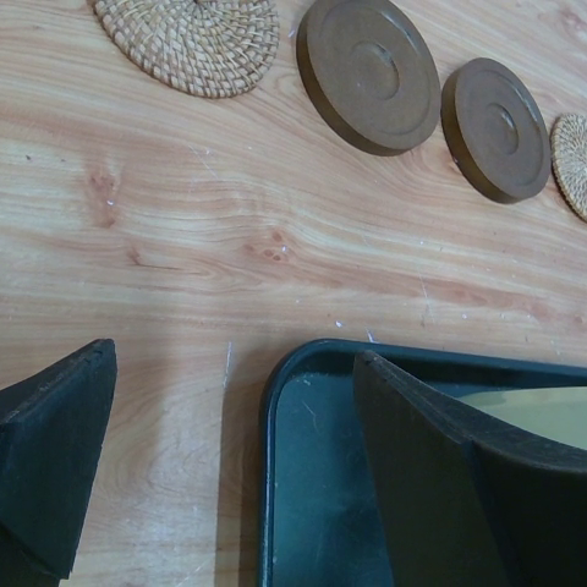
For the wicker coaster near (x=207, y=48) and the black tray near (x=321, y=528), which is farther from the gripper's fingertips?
wicker coaster
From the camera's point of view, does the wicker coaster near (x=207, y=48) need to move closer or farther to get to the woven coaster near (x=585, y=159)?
farther
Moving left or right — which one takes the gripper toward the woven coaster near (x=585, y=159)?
right
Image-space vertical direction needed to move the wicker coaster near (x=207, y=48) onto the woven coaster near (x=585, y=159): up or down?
down
